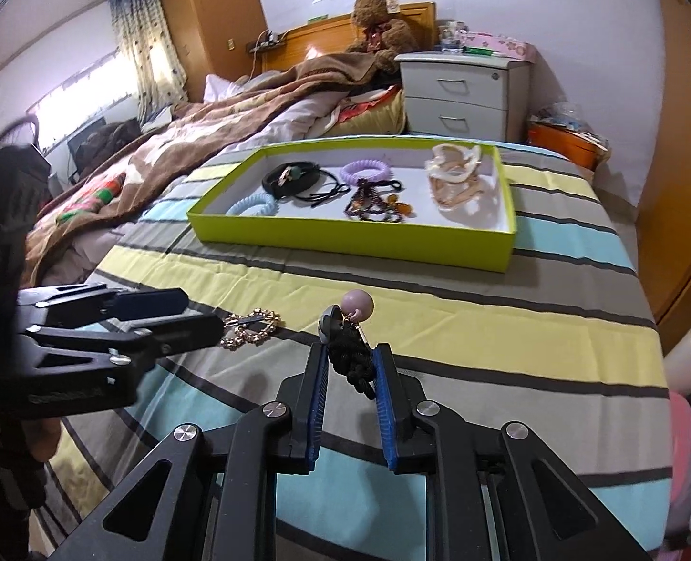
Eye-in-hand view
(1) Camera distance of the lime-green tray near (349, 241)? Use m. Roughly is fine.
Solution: 0.20 metres
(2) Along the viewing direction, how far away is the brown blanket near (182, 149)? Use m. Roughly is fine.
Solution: 0.70 metres
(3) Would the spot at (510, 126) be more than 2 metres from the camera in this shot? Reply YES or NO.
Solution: NO
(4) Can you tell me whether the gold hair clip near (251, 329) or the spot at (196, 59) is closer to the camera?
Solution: The gold hair clip near (251, 329)
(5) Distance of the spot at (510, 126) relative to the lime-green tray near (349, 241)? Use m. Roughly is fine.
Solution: 0.93 metres
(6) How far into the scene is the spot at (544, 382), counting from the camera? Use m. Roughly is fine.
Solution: 0.12 metres
